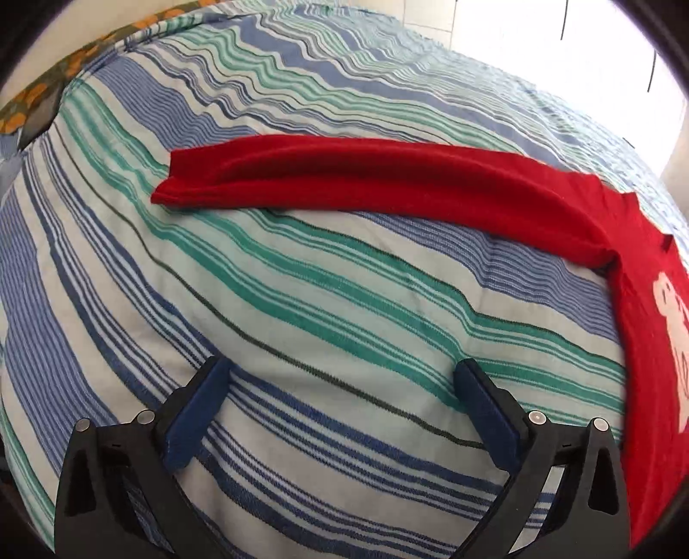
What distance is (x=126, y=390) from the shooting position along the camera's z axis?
0.242 ft

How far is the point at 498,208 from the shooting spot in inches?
5.05

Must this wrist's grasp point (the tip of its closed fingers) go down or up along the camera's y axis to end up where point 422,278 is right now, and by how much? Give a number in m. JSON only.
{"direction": "up", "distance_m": 0.037}

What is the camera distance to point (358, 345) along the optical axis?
0.089 metres

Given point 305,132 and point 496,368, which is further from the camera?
point 305,132

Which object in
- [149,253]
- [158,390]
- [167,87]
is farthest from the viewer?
[167,87]

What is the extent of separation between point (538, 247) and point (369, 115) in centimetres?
17.4

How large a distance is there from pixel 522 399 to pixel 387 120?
0.734 feet

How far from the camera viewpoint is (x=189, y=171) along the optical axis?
141 mm

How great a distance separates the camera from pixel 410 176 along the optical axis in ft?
0.430

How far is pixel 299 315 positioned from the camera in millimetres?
96

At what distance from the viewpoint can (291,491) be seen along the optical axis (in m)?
0.066

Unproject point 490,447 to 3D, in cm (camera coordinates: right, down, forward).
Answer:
(4.8, 5.2, 6.4)

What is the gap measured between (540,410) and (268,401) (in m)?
0.102

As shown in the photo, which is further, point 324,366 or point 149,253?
point 149,253

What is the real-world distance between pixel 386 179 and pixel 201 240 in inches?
3.92

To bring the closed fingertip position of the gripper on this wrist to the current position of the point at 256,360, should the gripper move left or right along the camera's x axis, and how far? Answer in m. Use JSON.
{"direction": "left", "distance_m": 0.028}

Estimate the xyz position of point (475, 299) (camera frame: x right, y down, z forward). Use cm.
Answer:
(5.7, 0.6, 10.2)

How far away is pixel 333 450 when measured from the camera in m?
0.074

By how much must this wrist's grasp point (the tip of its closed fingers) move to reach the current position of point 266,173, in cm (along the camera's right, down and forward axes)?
(-4.1, -9.7, 0.4)

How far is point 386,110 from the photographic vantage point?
0.210 metres

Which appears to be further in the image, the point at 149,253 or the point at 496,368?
the point at 149,253

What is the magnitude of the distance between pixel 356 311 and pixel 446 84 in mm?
416

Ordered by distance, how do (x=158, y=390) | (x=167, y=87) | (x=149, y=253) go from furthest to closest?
(x=167, y=87)
(x=149, y=253)
(x=158, y=390)

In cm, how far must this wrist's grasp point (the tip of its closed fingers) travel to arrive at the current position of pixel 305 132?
16.2

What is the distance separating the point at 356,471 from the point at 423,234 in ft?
0.340

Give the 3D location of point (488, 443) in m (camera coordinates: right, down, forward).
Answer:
(0.048, 0.051, 0.065)
